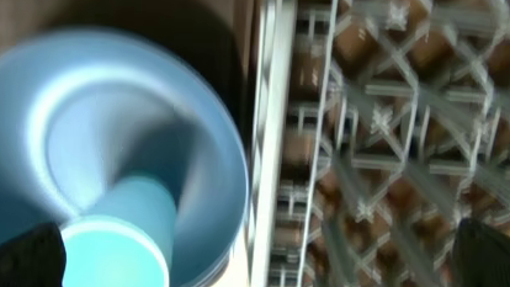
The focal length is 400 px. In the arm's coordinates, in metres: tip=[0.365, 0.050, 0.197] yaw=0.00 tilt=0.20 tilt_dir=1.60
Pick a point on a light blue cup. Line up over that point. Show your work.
Light blue cup: at (120, 238)
Spot straight below the gripper: (251, 92)
Error right in the image ≈ -0.076 m
Error up in the image ≈ -0.072 m
Image right, in the arm's axes = (cos(yaw), sin(yaw)) = (cos(0.00), sin(0.00)) = (1.000, 0.000)
Image up, in the arm's axes = (-sin(yaw), cos(yaw)) = (0.000, 1.000)
Move = error right × image right + error up × image up = -0.076 × (1.000, 0.000) + (-0.072) × (0.000, 1.000) = (-0.076, -0.072) m
Goal = tip + move = (0.365, 0.050) + (-0.076, -0.072) = (0.289, -0.022) m
Distance to move = √((-0.076)² + (-0.072)²) = 0.105 m
Lined up before moving (within 0.02 m)? 0.105 ≥ 0.02, so no
